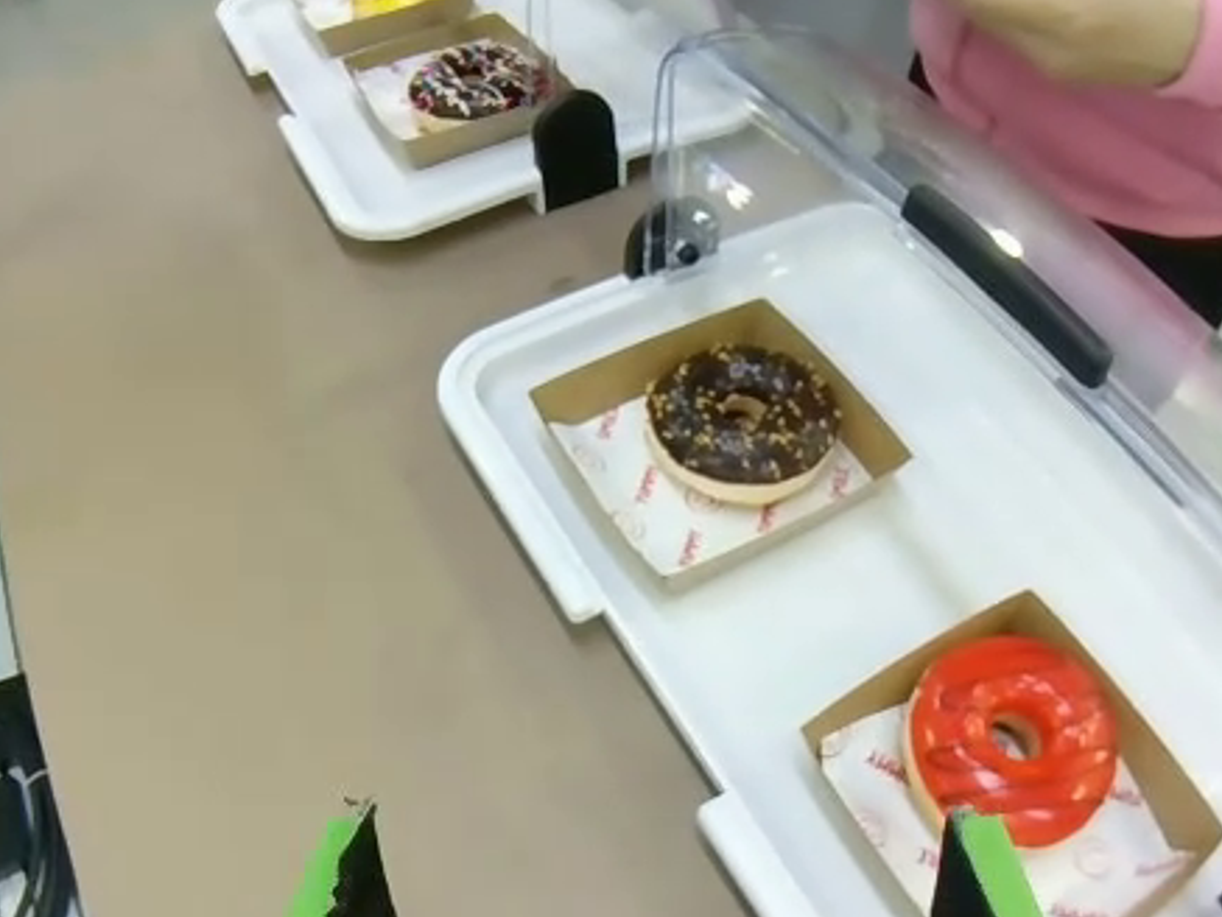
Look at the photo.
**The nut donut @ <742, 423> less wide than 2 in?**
Nope.

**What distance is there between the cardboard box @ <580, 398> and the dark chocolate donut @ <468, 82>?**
11.7 in.

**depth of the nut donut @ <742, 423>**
19.1 in.

